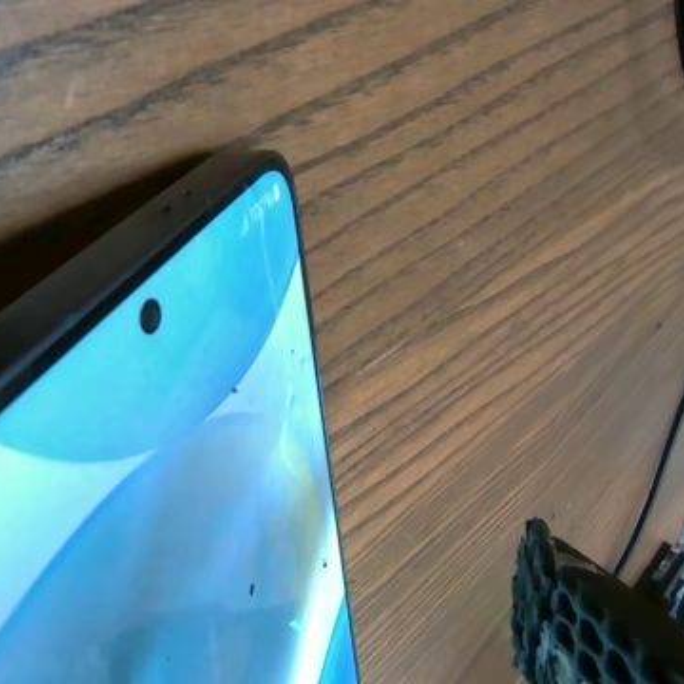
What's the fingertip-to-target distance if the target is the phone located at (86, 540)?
I'd put it at 0.040 meters.
